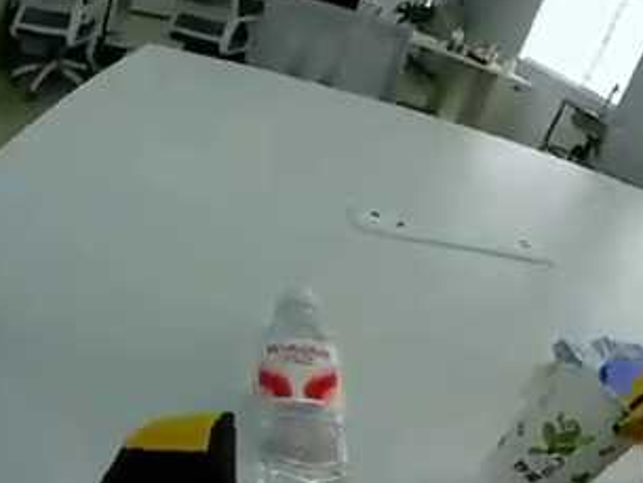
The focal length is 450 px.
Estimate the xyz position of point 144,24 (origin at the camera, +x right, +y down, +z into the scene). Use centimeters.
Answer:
(-199.7, -215.9, 401.2)

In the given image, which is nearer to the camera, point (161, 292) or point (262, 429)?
point (262, 429)

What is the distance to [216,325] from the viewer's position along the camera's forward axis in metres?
0.331

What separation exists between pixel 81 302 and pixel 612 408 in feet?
1.184

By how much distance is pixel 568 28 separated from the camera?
341.6cm

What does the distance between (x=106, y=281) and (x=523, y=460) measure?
326 mm

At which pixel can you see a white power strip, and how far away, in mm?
(447, 239), 540 mm

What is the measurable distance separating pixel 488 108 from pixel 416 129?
271.6 cm

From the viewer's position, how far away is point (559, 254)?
0.597 m

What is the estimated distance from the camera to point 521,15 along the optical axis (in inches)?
163.67

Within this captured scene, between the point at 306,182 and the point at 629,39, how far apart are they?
354.0 cm

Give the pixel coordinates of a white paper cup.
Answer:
[559,437]

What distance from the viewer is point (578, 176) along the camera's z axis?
104.9 centimetres

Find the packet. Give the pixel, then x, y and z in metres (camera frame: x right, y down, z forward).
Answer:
[603, 357], at (0.285, 0.127, 0.381)

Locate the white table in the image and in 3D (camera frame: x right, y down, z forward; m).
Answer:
(199, 226), at (-0.122, -0.013, 0.428)

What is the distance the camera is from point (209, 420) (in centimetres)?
10.1

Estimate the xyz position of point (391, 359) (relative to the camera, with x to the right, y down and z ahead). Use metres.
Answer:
(0.053, 0.095, 0.348)

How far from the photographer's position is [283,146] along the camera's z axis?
2.108 feet

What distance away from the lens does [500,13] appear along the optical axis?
4593 millimetres

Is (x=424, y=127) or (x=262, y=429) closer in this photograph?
(x=262, y=429)

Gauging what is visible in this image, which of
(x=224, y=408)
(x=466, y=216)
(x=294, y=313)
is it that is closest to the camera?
(x=224, y=408)

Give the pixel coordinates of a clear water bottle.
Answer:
[291,418]
